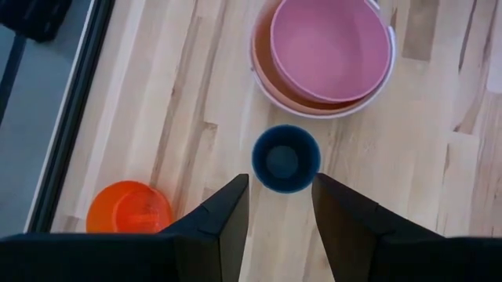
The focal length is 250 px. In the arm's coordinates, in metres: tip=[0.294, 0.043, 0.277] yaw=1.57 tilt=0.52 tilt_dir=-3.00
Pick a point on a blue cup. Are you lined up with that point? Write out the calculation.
Blue cup: at (285, 160)
Going straight down, the gripper lands at: (276, 185)
Error right in the picture ~ 0.015 m
Error up in the picture ~ 0.037 m
Picture right, in the arm's axes = (cos(yaw), sin(yaw)) = (cos(1.57), sin(1.57)) = (0.001, 1.000)
Picture up, in the arm's axes = (-sin(yaw), cos(yaw)) = (-1.000, 0.001)
Move = error right * picture right + error up * picture up = 0.015 * (0.001, 1.000) + 0.037 * (-1.000, 0.001) = (-0.037, 0.015) m
Goal = tip + move = (0.294, 0.043) + (-0.037, 0.015) = (0.257, 0.058) m
Distance to move = sqrt((-0.037)**2 + 0.015**2) = 0.040 m
Lined up (within 0.02 m)? 0.040 >= 0.02, so no
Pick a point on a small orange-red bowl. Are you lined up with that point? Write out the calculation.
Small orange-red bowl: at (128, 207)
Going straight down, the gripper lands at: (276, 185)
Error right in the picture ~ -0.234 m
Error up in the picture ~ -0.035 m
Picture right, in the arm's axes = (cos(yaw), sin(yaw)) = (cos(1.57), sin(1.57)) = (0.001, 1.000)
Picture up, in the arm's axes = (-sin(yaw), cos(yaw)) = (-1.000, 0.001)
Move = error right * picture right + error up * picture up = -0.234 * (0.001, 1.000) + (-0.035) * (-1.000, 0.001) = (0.035, -0.234) m
Goal = tip + move = (0.294, 0.043) + (0.035, -0.234) = (0.329, -0.191) m
Distance to move = sqrt(0.035**2 + (-0.234)**2) = 0.237 m
Lined up (within 0.02 m)? 0.237 >= 0.02, so no
